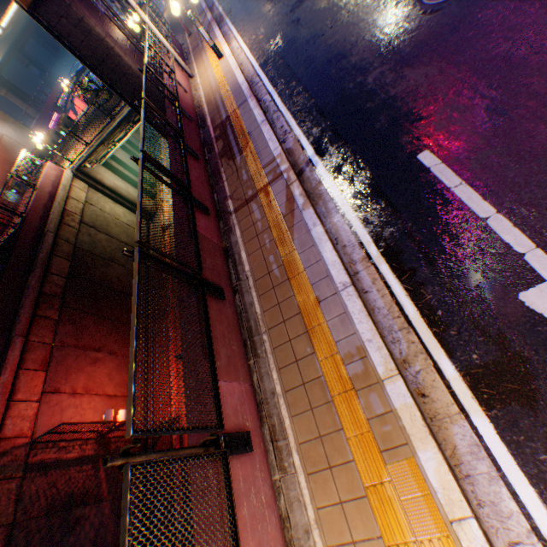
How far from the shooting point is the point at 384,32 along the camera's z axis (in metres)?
6.43

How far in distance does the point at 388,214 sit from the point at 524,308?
2184 mm

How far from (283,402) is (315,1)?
11.9 meters

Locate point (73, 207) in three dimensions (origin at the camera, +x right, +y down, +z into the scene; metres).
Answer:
(-12.18, -4.03, 16.62)

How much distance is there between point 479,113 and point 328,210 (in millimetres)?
2753

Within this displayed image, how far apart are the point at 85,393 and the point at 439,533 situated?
13.9 m

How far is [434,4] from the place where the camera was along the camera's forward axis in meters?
5.87

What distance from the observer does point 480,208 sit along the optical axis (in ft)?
12.5

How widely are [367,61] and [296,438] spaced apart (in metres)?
7.88

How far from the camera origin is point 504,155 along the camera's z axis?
391 centimetres

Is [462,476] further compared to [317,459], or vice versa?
[317,459]

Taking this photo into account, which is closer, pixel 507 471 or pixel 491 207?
pixel 507 471

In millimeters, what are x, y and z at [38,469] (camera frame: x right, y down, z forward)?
(-8266, 6886, 9602)

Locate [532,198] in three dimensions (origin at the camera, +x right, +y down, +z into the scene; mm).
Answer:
(3336, -962, 3518)

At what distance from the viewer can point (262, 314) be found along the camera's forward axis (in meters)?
4.89

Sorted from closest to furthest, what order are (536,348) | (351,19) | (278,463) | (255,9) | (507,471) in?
1. (507,471)
2. (536,348)
3. (278,463)
4. (351,19)
5. (255,9)

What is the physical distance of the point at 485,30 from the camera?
16.1 ft

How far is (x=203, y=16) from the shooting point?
14.9 m

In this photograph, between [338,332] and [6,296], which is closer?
[338,332]

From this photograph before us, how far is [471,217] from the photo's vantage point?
383 centimetres

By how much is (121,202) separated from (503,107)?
2200 centimetres

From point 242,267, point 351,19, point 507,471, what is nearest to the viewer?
point 507,471

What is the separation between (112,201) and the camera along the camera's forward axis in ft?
65.2
